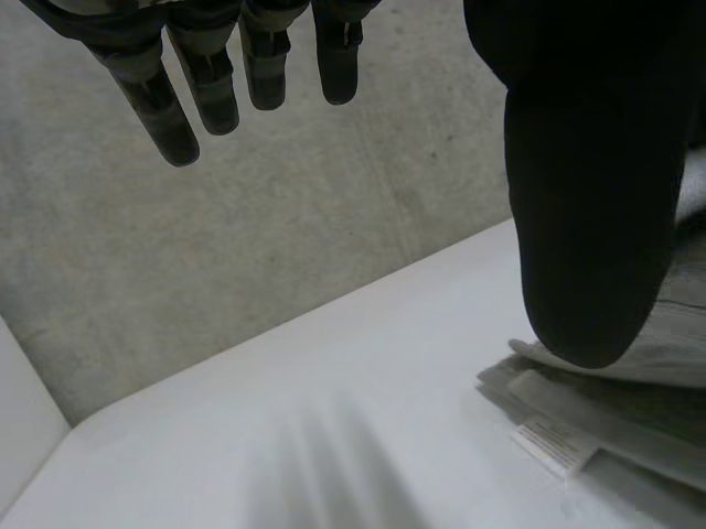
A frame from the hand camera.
delta depth the point at 458,61 vs the point at 45,72 in cm? Answer: 14.5 centimeters
Find the distance between the point at 419,143 and the camera. Report lengths in cm. Answer: 70.6 centimeters
What's the z-distance of the point at 399,120 from the camera in cm? Answer: 69.2 centimeters
